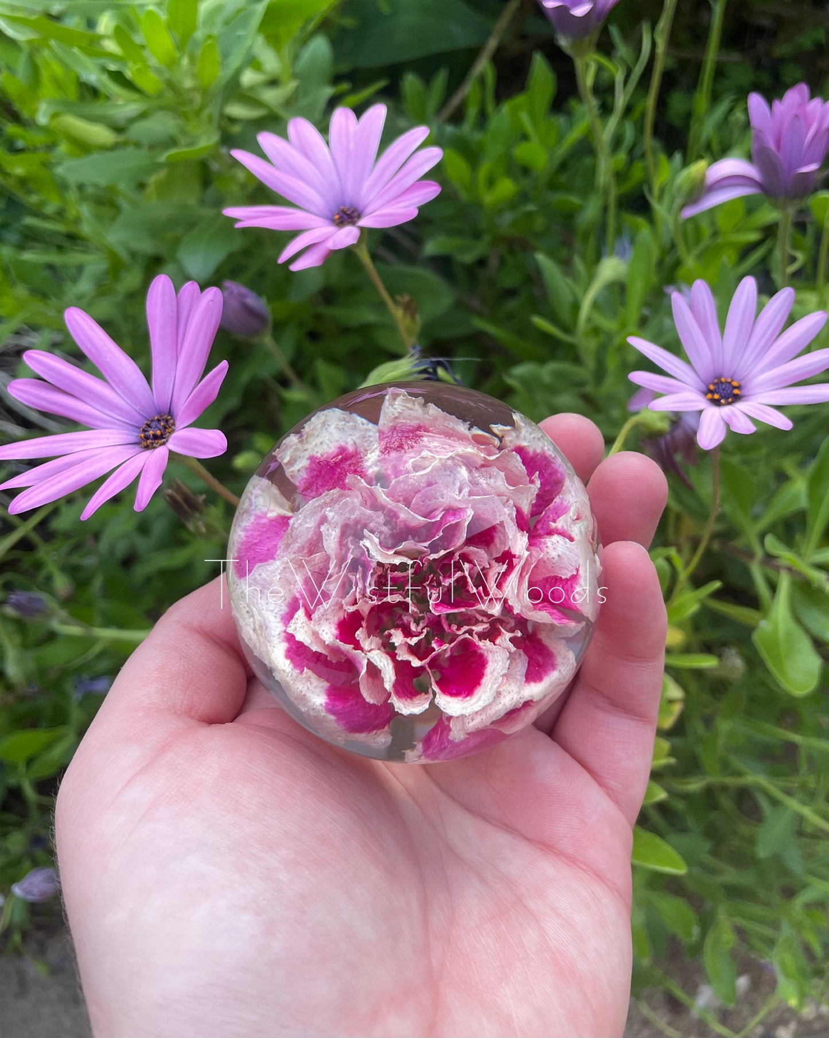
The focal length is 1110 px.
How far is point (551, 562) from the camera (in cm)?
23.1
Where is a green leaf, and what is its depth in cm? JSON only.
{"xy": [787, 645], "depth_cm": 28.1}
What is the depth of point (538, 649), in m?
0.23
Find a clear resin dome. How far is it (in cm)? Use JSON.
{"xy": [415, 572], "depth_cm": 23.1}
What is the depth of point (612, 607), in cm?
26.0
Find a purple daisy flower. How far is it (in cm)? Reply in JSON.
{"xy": [338, 182], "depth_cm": 27.5}
